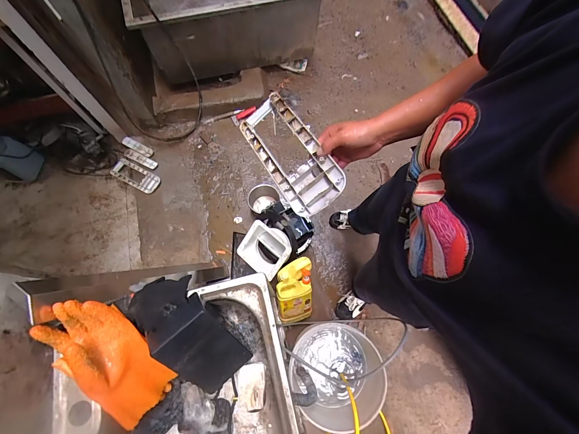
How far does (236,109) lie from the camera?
1719 mm

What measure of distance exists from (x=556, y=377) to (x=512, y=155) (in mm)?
155

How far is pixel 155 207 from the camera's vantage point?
1418 millimetres

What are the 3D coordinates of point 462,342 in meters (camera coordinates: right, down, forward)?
(0.137, 0.100, 0.217)

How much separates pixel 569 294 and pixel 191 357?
1.825 ft

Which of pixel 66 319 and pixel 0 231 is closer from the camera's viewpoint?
pixel 66 319

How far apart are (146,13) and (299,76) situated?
973 millimetres

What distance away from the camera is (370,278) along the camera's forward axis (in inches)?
31.17

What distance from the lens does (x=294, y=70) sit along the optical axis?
6.381 feet

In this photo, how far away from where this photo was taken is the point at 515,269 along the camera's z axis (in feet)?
0.64

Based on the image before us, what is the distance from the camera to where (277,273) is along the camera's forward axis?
3.787 feet

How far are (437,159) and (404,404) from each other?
1.24 metres

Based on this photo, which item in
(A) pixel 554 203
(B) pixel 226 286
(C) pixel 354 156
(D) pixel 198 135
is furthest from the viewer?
(D) pixel 198 135

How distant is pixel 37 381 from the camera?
1.613 ft

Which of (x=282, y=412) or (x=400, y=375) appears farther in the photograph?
(x=400, y=375)

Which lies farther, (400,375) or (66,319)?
(400,375)

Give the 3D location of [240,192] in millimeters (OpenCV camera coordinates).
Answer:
(-271, -135, 1499)

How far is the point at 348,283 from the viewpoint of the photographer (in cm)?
131.1

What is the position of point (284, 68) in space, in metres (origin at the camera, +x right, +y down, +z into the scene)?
(-0.032, -1.047, 1.927)

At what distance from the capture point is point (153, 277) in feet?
2.62

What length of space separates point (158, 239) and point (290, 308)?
73.4cm

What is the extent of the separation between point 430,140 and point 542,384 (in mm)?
232

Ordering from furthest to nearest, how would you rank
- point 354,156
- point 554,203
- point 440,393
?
point 440,393
point 354,156
point 554,203
